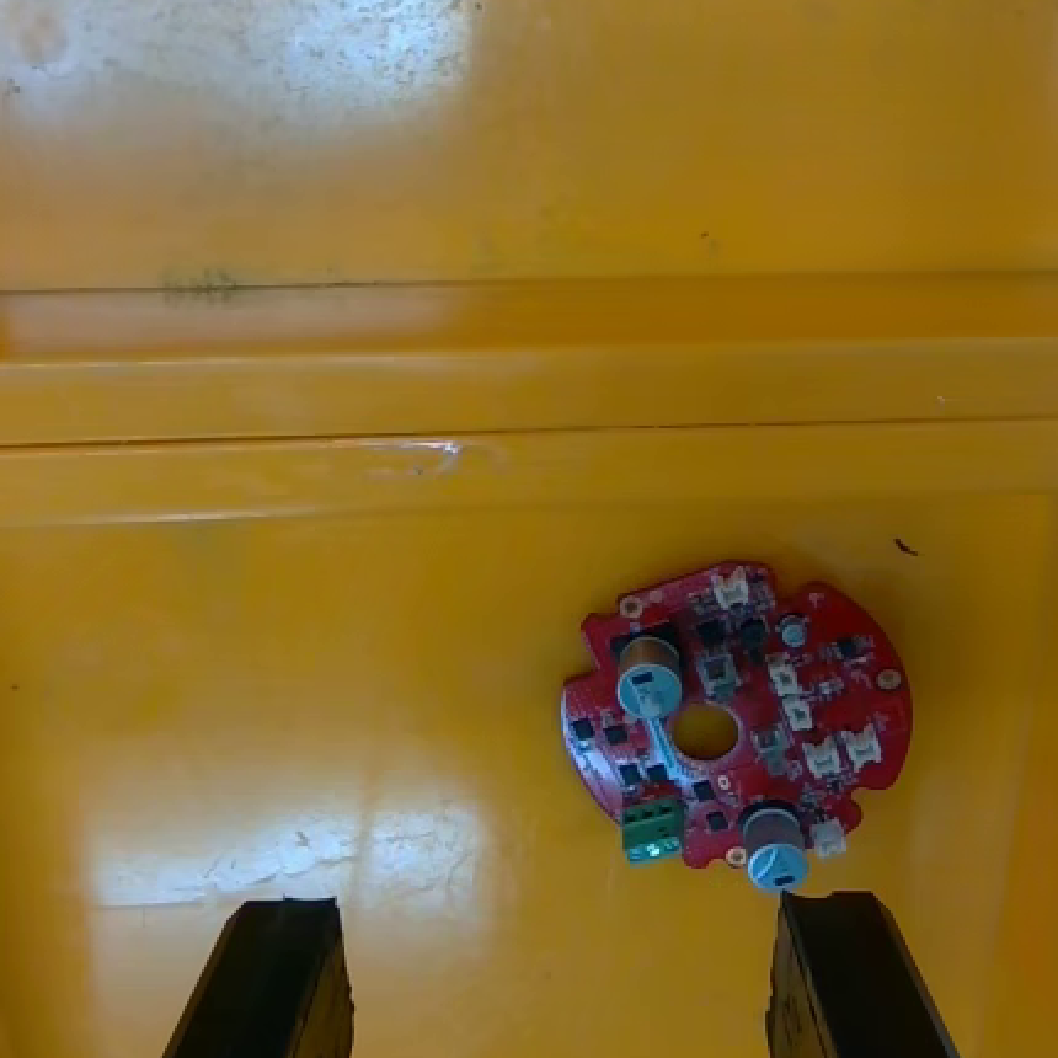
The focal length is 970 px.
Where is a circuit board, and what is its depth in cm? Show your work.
Position in the image: (810, 700)
Endpoints: (563, 734), (908, 692)
Span in pixels = √((908 − 563)² + (734 − 692)²) = 348 px
Physical span ≈ 9.2 cm
Distance = focal length × physical span ÷ span in pixels = 970 × 9.2 ÷ 348 = 25.6 cm
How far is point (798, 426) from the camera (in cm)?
17.6
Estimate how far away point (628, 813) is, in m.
0.267
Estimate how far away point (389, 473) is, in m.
0.174
